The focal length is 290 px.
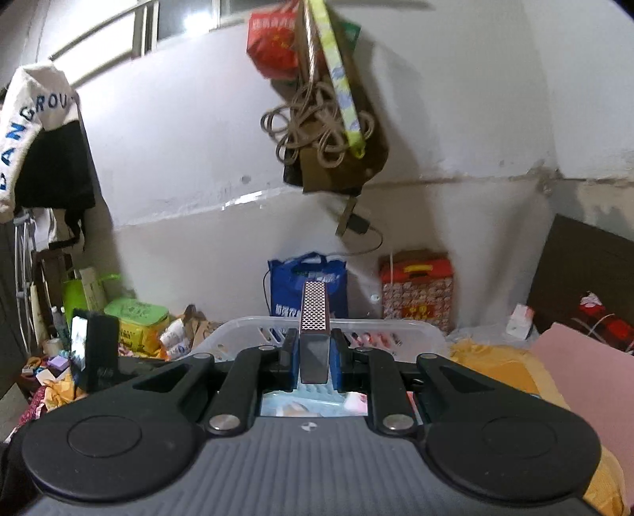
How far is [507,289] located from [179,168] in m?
1.342

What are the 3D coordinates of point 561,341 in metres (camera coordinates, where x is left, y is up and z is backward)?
(-0.674, -0.206, -0.572)

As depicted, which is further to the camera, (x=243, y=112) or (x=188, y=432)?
(x=243, y=112)

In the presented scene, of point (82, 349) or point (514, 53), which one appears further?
point (514, 53)

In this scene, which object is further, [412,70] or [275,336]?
[412,70]

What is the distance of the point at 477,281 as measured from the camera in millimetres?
1011

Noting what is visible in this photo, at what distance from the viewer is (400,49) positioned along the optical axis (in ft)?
2.559

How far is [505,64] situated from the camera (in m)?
0.739

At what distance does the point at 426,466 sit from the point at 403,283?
0.971 metres

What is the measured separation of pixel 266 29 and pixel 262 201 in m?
0.563

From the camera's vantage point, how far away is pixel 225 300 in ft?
3.594

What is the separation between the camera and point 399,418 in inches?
2.23

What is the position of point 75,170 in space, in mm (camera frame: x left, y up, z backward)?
(937, 376, -839)

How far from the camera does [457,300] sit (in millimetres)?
1041

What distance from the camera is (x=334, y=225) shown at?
982 mm

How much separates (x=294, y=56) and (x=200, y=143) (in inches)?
17.92

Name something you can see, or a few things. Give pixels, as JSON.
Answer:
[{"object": "matchbox", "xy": [315, 314]}]

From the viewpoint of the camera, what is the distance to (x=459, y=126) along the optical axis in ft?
2.785
